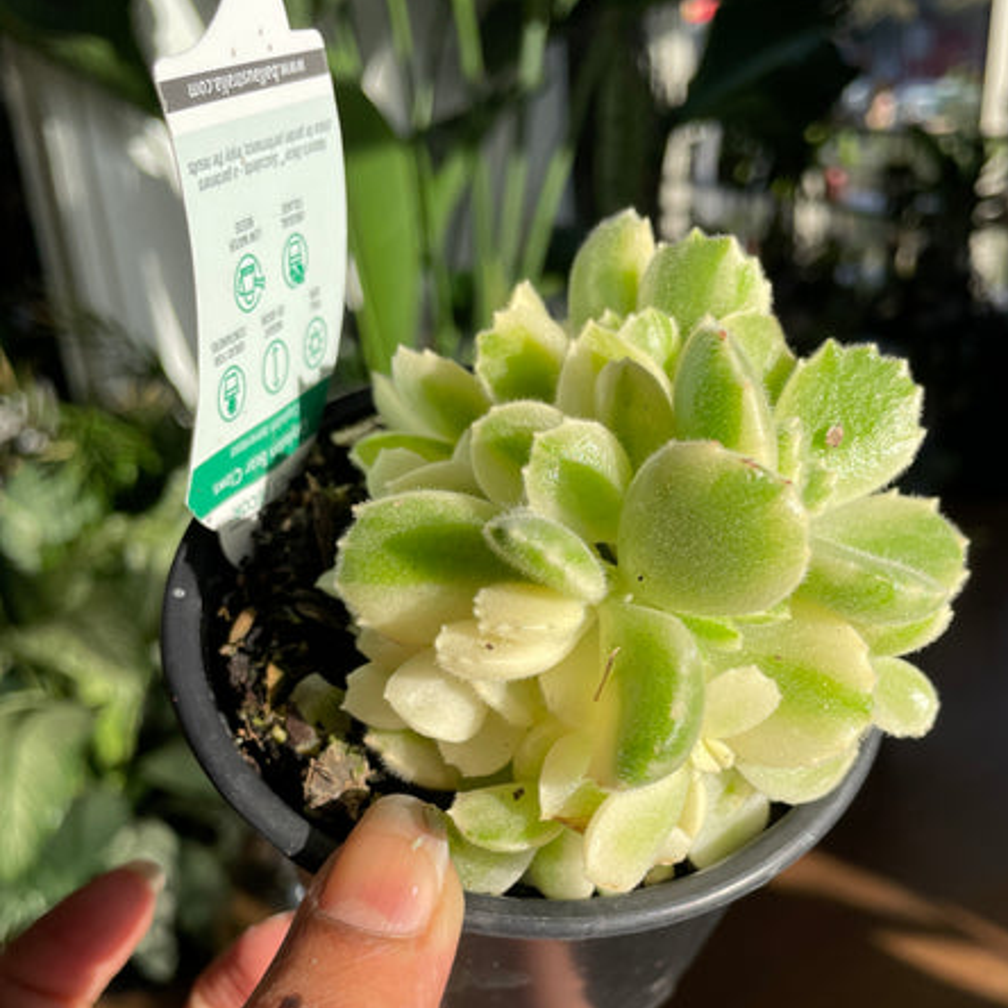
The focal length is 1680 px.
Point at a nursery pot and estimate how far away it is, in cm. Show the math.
Position in the image: (502, 934)
Edges: (169, 689), (686, 968)
Size in pixels = sqrt((686 - 169)**2 + (968 - 689)**2) = 587 px
True size ~ 8.8 cm
Depth = focal length * true size / size in pixels = 1680 * 8.8 / 587 = 25.2 cm
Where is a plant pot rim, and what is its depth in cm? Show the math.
Position in the image: (482, 911)
Edges: (162, 659), (748, 891)
Size in pixels = sqrt((748 - 162)**2 + (891 - 659)**2) = 630 px
True size ~ 8.9 cm
Depth = focal length * true size / size in pixels = 1680 * 8.9 / 630 = 23.7 cm
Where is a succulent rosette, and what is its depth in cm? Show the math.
Position in the image: (636, 566)
Edges: (473, 886), (766, 280)
Size in pixels = sqrt((766 - 473)**2 + (886 - 280)**2) = 673 px
True size ~ 9.2 cm
Depth = focal length * true size / size in pixels = 1680 * 9.2 / 673 = 23.0 cm
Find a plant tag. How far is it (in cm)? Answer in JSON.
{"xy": [255, 239], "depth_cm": 23.5}
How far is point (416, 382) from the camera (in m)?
0.25
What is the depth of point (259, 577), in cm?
26.1
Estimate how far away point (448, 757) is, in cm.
23.7
